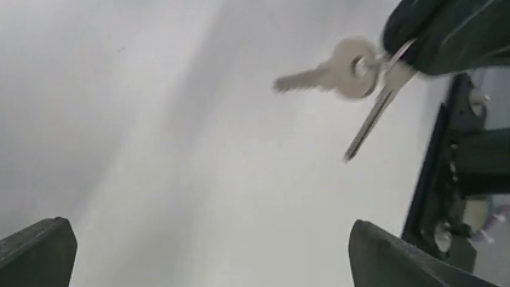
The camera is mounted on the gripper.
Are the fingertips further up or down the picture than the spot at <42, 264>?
The fingertips are further up in the picture.
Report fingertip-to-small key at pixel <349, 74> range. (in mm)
The gap is 67 mm.
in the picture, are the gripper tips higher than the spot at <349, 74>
No.
